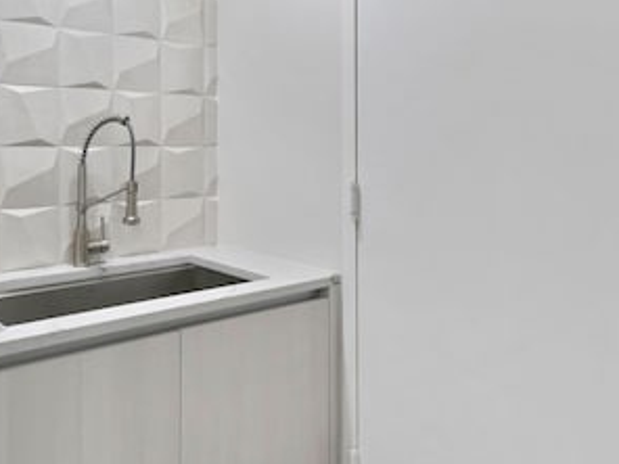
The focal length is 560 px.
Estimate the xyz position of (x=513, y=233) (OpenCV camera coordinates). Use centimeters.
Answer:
(46, -1, 145)

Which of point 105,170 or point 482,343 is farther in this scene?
point 105,170

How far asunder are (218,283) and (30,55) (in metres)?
1.00

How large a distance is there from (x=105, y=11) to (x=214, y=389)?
131 centimetres

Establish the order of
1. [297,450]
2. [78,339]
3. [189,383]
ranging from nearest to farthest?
[78,339] → [189,383] → [297,450]

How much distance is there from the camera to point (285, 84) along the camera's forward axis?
1.93 m

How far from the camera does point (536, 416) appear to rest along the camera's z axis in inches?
57.7

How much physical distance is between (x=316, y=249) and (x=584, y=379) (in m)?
0.81

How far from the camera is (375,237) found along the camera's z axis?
173 centimetres

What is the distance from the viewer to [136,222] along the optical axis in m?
1.86

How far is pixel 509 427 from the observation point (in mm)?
1511

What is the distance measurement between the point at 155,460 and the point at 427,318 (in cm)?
79

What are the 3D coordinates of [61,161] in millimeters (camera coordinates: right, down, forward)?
(-841, -234, 1766)

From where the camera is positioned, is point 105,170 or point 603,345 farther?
point 105,170

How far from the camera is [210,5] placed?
214 centimetres

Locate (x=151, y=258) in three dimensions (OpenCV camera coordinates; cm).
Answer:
(-59, 9, 202)

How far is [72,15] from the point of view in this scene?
5.64ft

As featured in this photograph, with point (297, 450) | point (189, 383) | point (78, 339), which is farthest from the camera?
point (297, 450)

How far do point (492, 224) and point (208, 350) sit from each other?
779mm

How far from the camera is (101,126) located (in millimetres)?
1809

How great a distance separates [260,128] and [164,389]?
101cm

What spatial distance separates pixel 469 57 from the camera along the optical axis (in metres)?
1.46
